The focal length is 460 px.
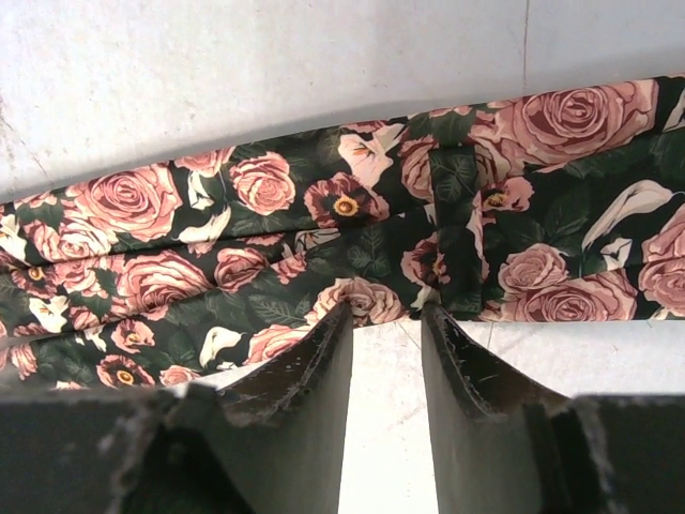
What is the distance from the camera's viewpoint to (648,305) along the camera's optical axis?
0.123m

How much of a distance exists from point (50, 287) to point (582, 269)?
18.4 centimetres

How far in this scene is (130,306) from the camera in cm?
17.4

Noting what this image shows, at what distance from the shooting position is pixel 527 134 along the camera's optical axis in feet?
0.385

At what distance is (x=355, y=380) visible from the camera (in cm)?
17.2

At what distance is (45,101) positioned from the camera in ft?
0.514

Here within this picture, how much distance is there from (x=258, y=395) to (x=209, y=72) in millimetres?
100

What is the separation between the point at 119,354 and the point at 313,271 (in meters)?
0.088

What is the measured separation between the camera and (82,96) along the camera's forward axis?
0.152m

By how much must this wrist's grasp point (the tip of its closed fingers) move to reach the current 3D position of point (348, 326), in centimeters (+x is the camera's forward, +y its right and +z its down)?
(-1.5, -1.2, 0.2)

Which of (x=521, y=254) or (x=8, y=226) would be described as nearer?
(x=521, y=254)

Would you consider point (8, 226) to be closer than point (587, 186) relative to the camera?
No

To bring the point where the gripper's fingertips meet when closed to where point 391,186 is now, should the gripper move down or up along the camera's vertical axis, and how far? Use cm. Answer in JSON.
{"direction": "up", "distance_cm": 3.8}

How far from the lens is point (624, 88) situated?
108mm

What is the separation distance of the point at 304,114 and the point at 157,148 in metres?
0.051

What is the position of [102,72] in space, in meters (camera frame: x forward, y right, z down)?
(0.147, -0.073, -0.056)

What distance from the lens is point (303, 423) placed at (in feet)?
0.223

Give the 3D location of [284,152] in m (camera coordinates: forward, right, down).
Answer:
(0.138, -0.017, -0.031)

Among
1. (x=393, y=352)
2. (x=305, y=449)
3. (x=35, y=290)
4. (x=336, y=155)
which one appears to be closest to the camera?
(x=305, y=449)

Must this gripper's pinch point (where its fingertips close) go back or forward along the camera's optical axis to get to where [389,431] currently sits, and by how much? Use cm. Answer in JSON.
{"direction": "forward", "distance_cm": 2.9}

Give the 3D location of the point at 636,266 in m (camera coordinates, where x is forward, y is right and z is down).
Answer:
(0.120, 0.082, 0.003)

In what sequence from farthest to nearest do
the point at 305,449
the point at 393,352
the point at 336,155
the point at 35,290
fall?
1. the point at 35,290
2. the point at 393,352
3. the point at 336,155
4. the point at 305,449

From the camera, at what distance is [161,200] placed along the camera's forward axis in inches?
6.09

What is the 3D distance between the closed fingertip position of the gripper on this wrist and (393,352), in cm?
2.1

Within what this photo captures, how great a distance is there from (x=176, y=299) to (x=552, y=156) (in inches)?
5.19

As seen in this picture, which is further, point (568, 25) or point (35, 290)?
point (35, 290)
